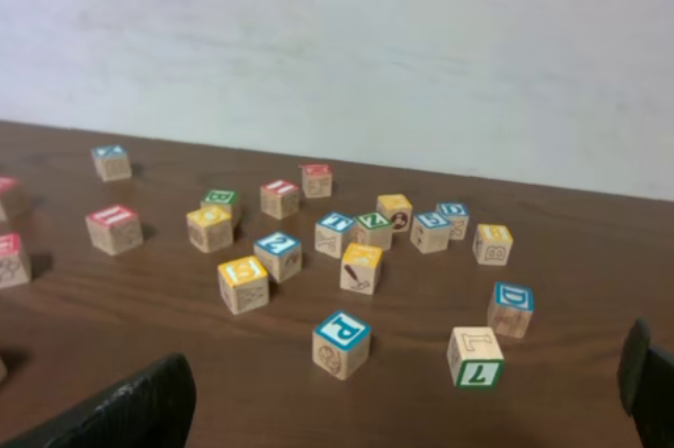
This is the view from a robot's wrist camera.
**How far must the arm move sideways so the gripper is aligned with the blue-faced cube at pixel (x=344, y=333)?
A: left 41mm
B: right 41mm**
A

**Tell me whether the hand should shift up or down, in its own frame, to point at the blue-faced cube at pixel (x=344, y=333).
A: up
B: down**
B

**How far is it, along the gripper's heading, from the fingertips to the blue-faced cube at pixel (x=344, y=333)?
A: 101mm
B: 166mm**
B

